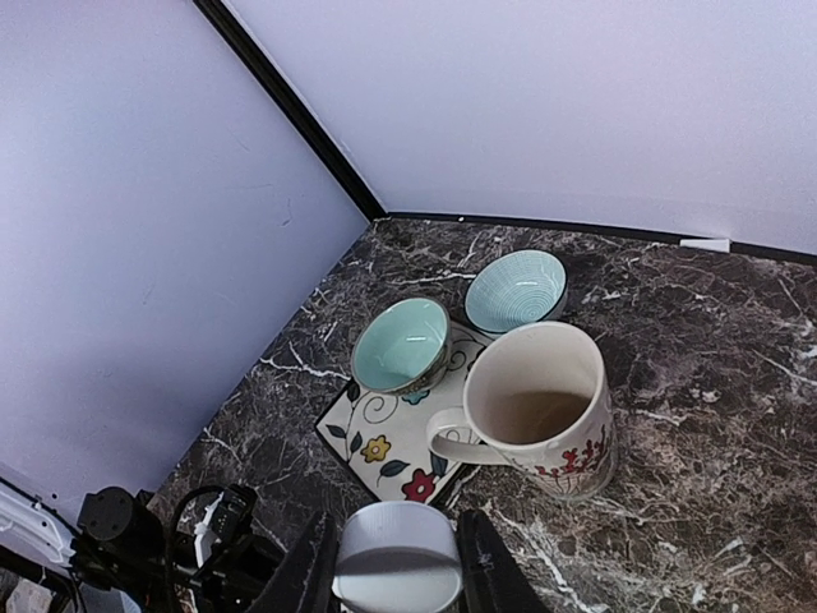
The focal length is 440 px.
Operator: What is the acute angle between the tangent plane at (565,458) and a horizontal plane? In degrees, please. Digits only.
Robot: 87
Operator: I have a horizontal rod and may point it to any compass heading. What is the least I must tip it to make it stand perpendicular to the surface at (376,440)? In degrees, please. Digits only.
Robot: 86
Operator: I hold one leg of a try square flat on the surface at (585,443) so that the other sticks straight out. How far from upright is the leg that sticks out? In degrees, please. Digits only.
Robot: 88
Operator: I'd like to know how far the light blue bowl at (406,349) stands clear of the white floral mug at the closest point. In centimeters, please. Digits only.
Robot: 9.8
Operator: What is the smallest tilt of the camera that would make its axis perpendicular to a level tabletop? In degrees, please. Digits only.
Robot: 54
